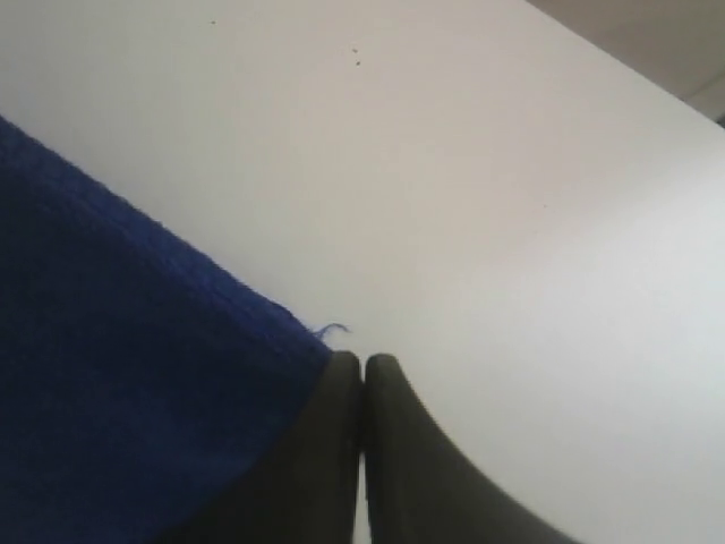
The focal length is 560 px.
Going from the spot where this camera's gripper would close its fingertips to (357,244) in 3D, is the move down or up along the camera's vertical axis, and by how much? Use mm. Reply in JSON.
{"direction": "up", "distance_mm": 34}

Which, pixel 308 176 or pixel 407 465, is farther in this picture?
pixel 308 176

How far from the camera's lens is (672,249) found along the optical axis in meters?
0.274

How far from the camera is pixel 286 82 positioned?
0.765 ft

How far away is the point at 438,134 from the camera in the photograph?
0.822 ft

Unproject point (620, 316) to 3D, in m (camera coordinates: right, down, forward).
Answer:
(0.116, 0.031, 0.252)

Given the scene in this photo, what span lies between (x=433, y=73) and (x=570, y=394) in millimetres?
154

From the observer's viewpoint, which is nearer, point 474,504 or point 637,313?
point 474,504

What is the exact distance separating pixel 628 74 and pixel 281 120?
0.647 ft

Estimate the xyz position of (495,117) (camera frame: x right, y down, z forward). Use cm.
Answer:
(6.3, -6.2, 26.4)

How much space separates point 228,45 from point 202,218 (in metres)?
0.076

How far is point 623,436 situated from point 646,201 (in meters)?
0.116

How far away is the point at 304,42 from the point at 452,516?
0.217 meters

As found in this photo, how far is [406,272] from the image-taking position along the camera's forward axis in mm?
224

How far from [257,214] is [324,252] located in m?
0.029

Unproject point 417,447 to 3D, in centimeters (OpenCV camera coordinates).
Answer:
(0.8, 2.9, 8.1)

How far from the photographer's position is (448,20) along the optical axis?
0.898ft

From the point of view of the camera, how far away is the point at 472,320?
0.746 ft

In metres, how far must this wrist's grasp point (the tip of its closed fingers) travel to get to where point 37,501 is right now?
0.108

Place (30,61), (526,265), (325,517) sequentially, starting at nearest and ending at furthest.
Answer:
(325,517), (30,61), (526,265)

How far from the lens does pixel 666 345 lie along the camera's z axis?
0.837ft

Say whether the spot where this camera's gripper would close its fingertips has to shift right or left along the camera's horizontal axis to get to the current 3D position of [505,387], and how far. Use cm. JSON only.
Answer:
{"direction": "right", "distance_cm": 5.8}

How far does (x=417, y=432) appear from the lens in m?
0.085

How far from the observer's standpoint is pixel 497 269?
0.783 ft

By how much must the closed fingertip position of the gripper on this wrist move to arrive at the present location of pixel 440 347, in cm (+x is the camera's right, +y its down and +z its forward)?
(3.2, 0.7, 9.9)

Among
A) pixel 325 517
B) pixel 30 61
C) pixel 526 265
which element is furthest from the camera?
pixel 526 265

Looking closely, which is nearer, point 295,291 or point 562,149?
point 295,291
